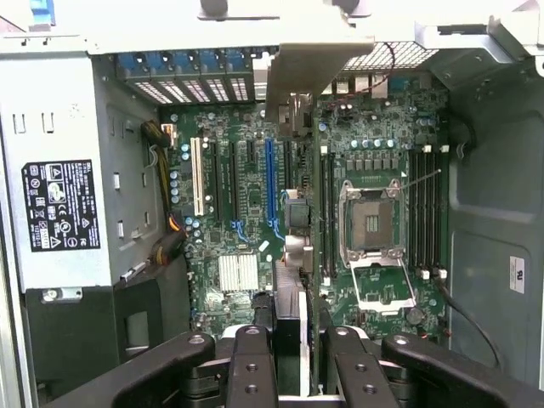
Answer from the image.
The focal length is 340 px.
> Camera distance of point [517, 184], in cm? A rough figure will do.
28
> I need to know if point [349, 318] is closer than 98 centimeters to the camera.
Yes.
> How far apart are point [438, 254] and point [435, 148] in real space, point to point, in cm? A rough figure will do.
12
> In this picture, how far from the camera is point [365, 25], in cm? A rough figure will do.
23
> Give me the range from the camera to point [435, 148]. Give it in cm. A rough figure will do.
37
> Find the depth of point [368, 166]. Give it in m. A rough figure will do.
0.38
